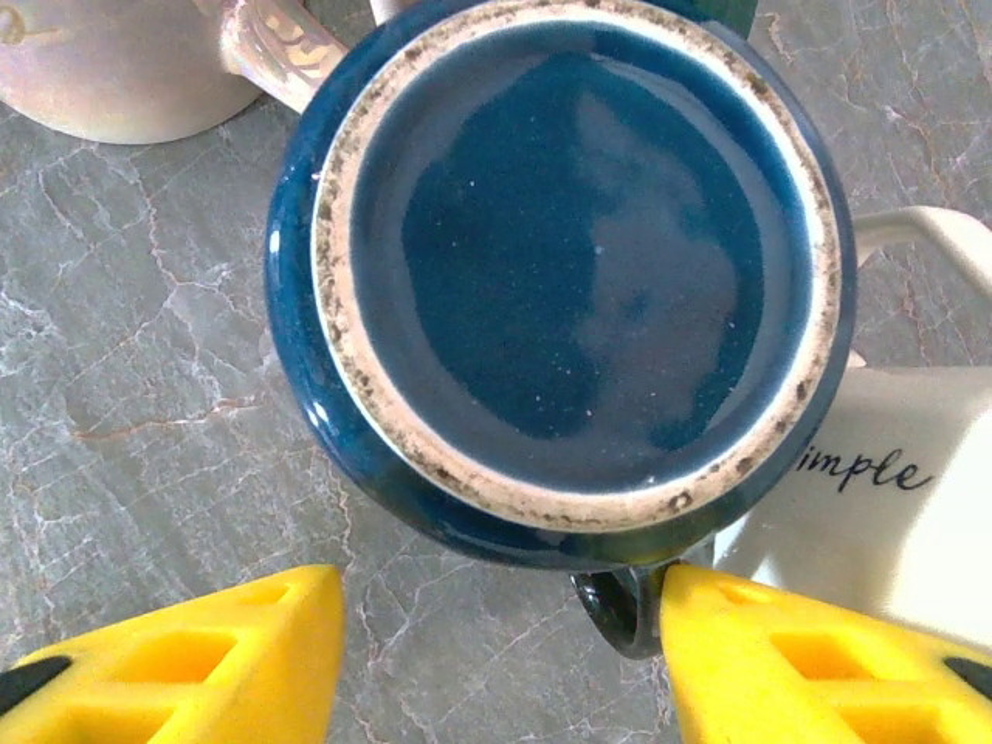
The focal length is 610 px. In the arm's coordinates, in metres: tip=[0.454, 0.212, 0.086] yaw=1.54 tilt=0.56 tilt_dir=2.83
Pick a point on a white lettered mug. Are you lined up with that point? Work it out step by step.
White lettered mug: pixel (868, 496)
Spot straight below the gripper: (460, 524)
Offset right in the picture ≈ 0.056 m
Offset up in the picture ≈ 0.015 m
Picture right, in the arm's axes = (cos(yaw), sin(yaw)) = (cos(1.54), sin(1.54)) = (0.031, 1.000)
Picture up, in the arm's axes = (-sin(yaw), cos(yaw)) = (-1.000, 0.031)
Move = offset right · picture right + offset up · picture up = 0.056 · (0.031, 1.000) + 0.015 · (-1.000, 0.031) = (-0.013, 0.056) m
New position = tip + move = (0.454, 0.212) + (-0.013, 0.056) = (0.441, 0.268) m
Length of the move = √((-0.013)² + 0.056²) = 0.057 m
Lined up (within 0.02 m)? 0.057 ≥ 0.02, so no
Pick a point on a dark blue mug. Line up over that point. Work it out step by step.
Dark blue mug: pixel (574, 264)
Spot straight below the gripper: (460, 524)
Offset right in the picture ≈ 0.006 m
Offset up in the picture ≈ 0.047 m
Picture right, in the arm's axes = (cos(yaw), sin(yaw)) = (cos(1.54), sin(1.54)) = (0.031, 1.000)
Picture up, in the arm's axes = (-sin(yaw), cos(yaw)) = (-1.000, 0.031)
Move = offset right · picture right + offset up · picture up = 0.006 · (0.031, 1.000) + 0.047 · (-1.000, 0.031) = (-0.047, 0.007) m
New position = tip + move = (0.454, 0.212) + (-0.047, 0.007) = (0.407, 0.219) m
Length of the move = √((-0.047)² + 0.007²) = 0.048 m
Already lined up (within 0.02 m)? 0.048 ≥ 0.02, so no
